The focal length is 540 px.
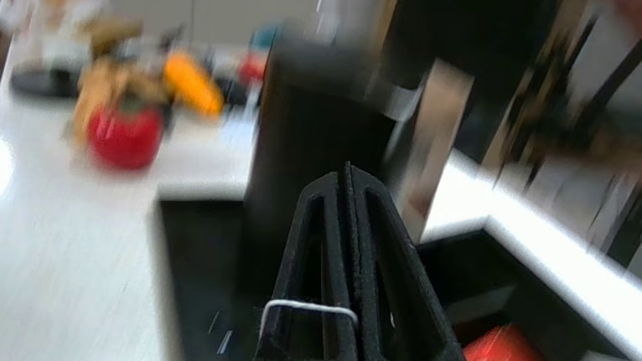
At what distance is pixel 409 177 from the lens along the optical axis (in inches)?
22.14

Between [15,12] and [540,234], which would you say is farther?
[15,12]

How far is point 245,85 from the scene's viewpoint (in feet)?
2.877

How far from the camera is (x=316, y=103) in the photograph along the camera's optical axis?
365 millimetres

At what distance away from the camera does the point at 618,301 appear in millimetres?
491

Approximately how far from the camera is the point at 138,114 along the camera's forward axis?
0.578 meters

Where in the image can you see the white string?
(305,305)

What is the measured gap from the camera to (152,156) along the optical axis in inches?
23.16

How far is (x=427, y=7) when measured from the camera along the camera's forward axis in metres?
1.017

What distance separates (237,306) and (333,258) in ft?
1.084

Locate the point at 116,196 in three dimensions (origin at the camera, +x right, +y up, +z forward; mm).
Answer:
(-211, -16, 541)

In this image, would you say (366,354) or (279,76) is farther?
(279,76)

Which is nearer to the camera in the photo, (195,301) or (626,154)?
(195,301)

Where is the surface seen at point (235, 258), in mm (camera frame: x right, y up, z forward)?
(-77, -68, 469)

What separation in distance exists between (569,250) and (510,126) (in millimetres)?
643

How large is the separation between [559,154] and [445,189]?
45.2cm

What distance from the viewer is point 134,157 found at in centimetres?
56.9

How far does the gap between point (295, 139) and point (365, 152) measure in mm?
50
